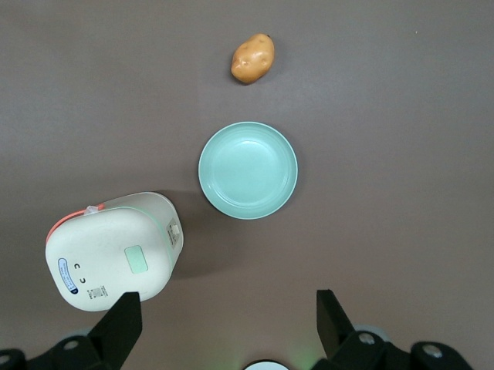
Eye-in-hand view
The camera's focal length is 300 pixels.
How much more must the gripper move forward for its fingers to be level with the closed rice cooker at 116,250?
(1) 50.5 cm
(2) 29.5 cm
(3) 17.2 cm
(2) 29.5 cm
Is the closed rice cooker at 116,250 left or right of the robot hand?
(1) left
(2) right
(1) left
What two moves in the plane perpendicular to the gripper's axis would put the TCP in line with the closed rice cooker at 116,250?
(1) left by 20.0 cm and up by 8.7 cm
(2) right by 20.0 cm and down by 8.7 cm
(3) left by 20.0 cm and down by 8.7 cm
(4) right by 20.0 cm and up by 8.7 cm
(3) left by 20.0 cm and down by 8.7 cm
